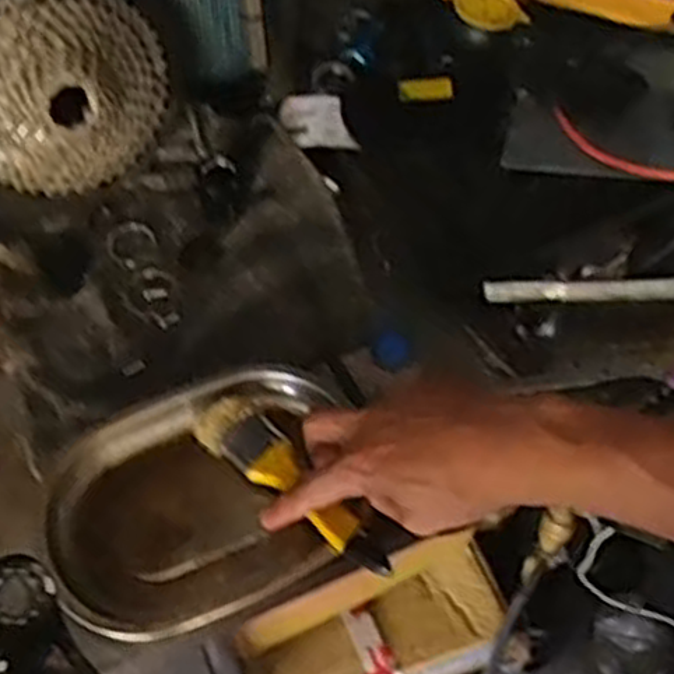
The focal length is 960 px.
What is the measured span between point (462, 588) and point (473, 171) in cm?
48.4

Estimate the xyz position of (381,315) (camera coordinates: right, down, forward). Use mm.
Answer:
(32, -16, 718)

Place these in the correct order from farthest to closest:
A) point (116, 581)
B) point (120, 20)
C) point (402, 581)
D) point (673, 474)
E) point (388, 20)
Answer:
point (402, 581) → point (388, 20) → point (120, 20) → point (116, 581) → point (673, 474)

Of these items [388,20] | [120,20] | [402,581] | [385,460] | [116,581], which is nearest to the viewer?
[385,460]

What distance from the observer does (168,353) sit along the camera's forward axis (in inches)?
27.58

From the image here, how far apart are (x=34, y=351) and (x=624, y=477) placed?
1.398 ft

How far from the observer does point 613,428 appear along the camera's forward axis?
1.648 ft

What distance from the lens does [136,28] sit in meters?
0.716

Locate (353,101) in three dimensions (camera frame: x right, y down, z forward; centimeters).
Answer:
(1.2, -18.7, 76.6)

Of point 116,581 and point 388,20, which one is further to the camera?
point 388,20

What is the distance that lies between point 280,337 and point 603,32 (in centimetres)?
34.8

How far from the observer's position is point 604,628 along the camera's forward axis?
1.406 m

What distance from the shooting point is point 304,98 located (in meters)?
0.786

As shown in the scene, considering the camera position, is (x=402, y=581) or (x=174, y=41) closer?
(x=174, y=41)

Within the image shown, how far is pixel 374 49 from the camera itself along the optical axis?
784mm

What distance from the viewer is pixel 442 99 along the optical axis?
750mm

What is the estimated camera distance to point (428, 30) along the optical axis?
0.782 m

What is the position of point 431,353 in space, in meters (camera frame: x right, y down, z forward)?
(0.068, 0.012, 0.700)

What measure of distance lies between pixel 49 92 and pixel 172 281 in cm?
16.6

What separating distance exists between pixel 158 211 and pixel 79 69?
135 millimetres

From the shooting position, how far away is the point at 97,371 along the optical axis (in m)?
0.694

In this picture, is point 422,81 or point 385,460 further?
point 422,81

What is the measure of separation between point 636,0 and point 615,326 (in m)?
0.266
